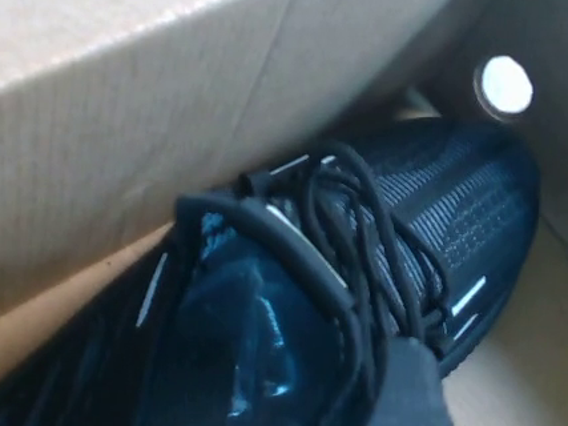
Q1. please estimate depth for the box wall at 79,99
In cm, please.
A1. 18.9 centimetres

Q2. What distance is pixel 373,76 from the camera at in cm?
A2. 31.2 centimetres

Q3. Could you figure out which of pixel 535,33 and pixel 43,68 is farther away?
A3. Pixel 535,33

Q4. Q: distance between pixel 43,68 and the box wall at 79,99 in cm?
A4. 1.2 centimetres

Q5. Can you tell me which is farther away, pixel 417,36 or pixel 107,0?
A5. Pixel 417,36

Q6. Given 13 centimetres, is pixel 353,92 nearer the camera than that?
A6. No

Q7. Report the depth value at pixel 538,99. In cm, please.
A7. 31.8 centimetres

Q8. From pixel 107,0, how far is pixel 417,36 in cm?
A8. 14.4 centimetres

